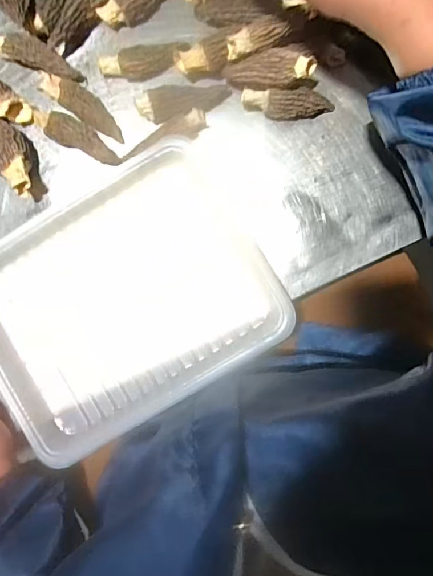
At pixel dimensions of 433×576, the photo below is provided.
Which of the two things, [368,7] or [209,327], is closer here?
[368,7]

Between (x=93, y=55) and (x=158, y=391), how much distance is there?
320 millimetres

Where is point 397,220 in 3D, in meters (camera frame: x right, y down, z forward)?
(0.166, -0.062, 0.406)

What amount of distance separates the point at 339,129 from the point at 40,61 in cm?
28.0

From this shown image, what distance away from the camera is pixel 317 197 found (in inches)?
16.22

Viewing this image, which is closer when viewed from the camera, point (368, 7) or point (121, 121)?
point (368, 7)

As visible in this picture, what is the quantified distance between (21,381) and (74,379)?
2.02 inches

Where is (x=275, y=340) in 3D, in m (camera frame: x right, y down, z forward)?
(0.052, 0.045, 0.390)

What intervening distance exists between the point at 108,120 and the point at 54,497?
343 mm

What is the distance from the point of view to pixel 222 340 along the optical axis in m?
0.411

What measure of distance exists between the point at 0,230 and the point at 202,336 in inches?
8.52

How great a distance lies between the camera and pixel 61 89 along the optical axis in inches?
15.85

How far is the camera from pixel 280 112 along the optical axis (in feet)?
1.311

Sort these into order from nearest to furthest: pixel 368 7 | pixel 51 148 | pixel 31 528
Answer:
pixel 368 7
pixel 31 528
pixel 51 148

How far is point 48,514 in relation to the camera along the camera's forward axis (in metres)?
0.400

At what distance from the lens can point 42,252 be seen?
434 mm

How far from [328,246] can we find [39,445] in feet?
1.037

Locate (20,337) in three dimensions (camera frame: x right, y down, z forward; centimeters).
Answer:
(-18.5, 4.6, 43.4)

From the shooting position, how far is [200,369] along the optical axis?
15.95 inches

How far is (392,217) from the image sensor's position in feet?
1.335

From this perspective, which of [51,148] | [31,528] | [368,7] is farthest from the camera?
[51,148]

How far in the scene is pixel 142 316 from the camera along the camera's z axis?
0.432m
